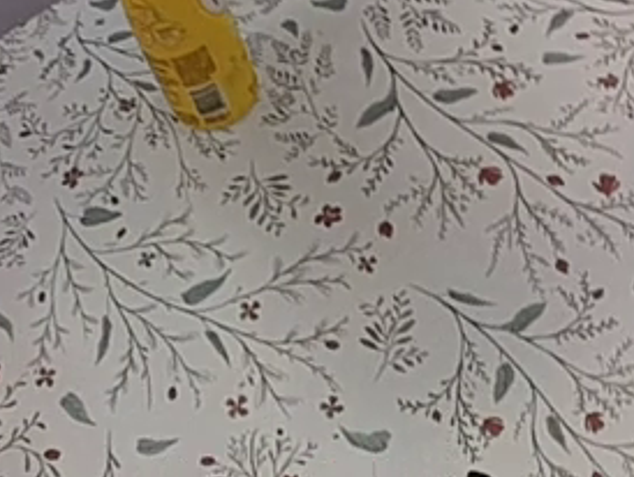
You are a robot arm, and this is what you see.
Q1. the depth at the yellow-orange bottle at pixel (x=174, y=1)? (Unit: meters)
A1. 0.475

Q2. Can you estimate how far point (x=586, y=114) is from the yellow-orange bottle at pixel (x=174, y=1)? (Unit: meters)
A2. 0.279

Q3. Tell me the distance between the camera and point (x=355, y=24). (Unit: meters)
A3. 0.598

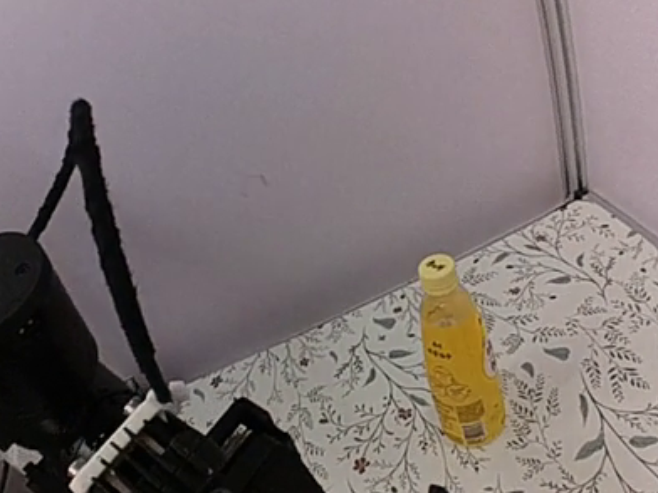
Q4. the depth at point (x=286, y=485)? (Unit: meters)
A4. 0.197

Q5. Can you estimate how far the yellow-liquid bottle at pixel (x=459, y=363) is from point (x=558, y=198)? (Unit: meters)
A5. 0.492

Q6. Tell me the distance between the camera and the yellow-liquid bottle at pixel (x=459, y=363). (Unit: meters)
A6. 0.471

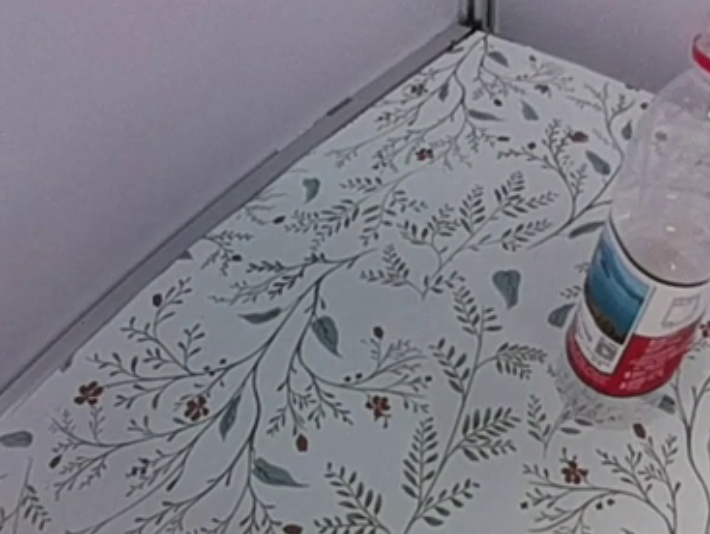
Q7. the depth at point (x=118, y=480)? (Unit: meters)
A7. 0.345

Q8. Can you estimate how far the red label at pixel (x=656, y=360) is from point (x=621, y=519)? (Unit: meters)
A8. 0.086

Q9. Tell me the distance between the camera and point (x=138, y=492). (Unit: meters)
A9. 0.339

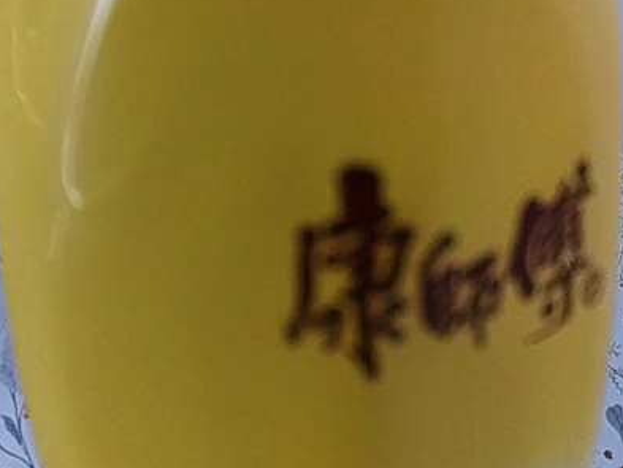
Q10. the depth at point (x=279, y=72)? (Unit: meters)
A10. 0.045

Q11. Can you estimate how far point (x=13, y=397) is from point (x=622, y=303)? (Unit: meters)
A11. 0.522

Q12. Tell me the distance between the camera and point (x=612, y=411). (Unit: meters)
A12. 0.377

